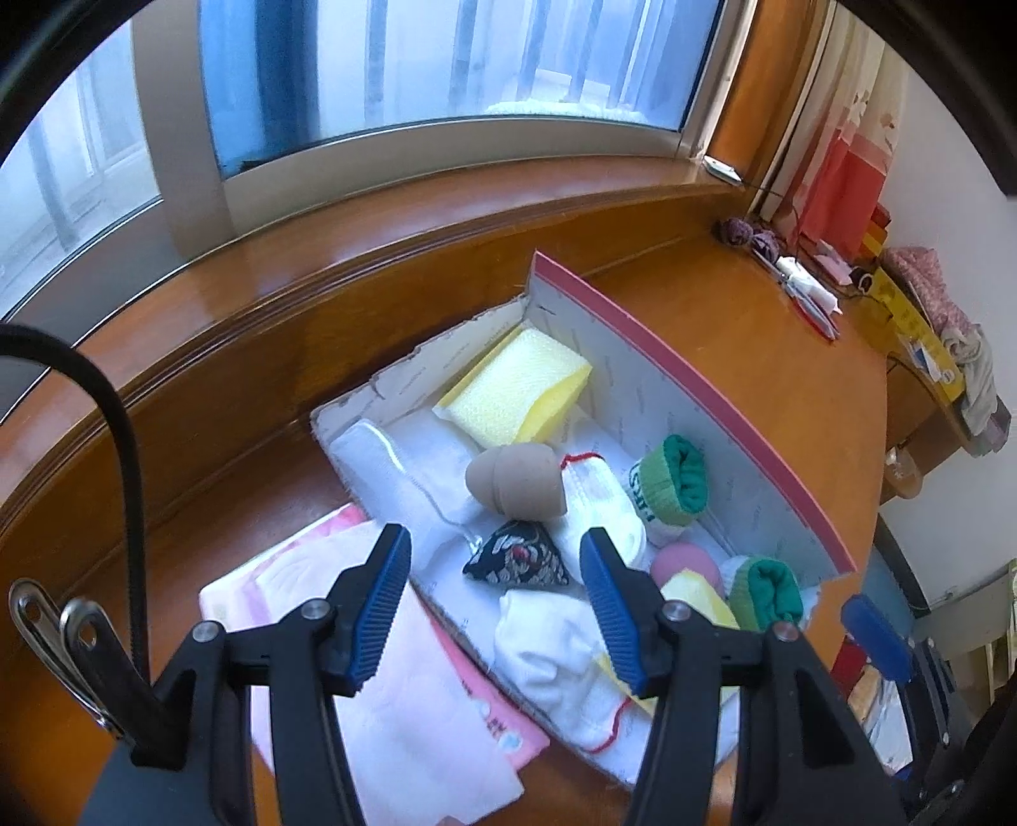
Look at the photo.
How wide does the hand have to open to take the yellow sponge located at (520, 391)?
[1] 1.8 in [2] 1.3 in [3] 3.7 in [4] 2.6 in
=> [4]
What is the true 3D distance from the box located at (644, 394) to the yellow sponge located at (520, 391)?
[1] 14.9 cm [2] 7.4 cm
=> [2]
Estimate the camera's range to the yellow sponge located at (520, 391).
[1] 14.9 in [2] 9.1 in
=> [2]
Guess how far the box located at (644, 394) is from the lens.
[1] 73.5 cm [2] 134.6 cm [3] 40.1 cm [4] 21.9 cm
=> [4]
